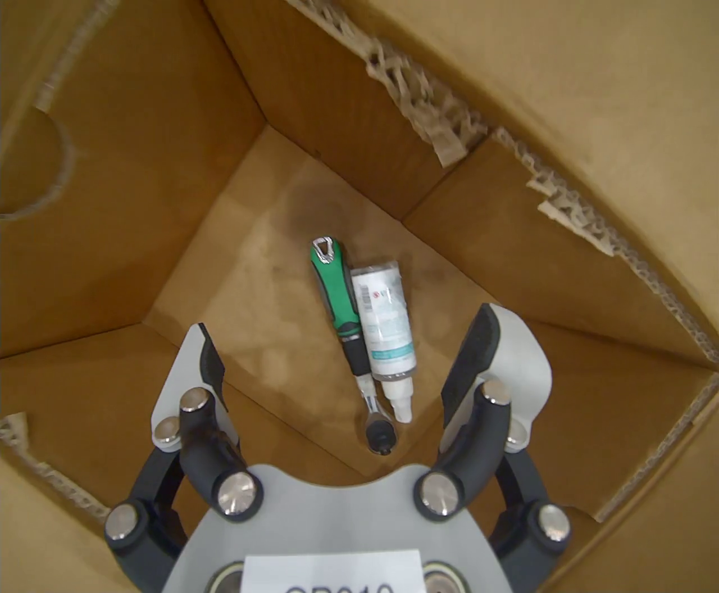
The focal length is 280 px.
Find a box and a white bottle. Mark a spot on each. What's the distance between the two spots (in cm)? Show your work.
Box: pixel (181, 149), depth ≈ 17.2 cm
White bottle: pixel (378, 284), depth ≈ 20.9 cm
Gap across the image ≈ 15.7 cm
Depth gap = 20.9 − 17.2 = 3.7 cm
Straight-line distance = √(gap across the image² + depth gap²) = √(15.7² + 3.7²) = 16.1 cm
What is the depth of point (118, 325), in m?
0.232
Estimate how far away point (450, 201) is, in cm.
14.3
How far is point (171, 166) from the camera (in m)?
0.175
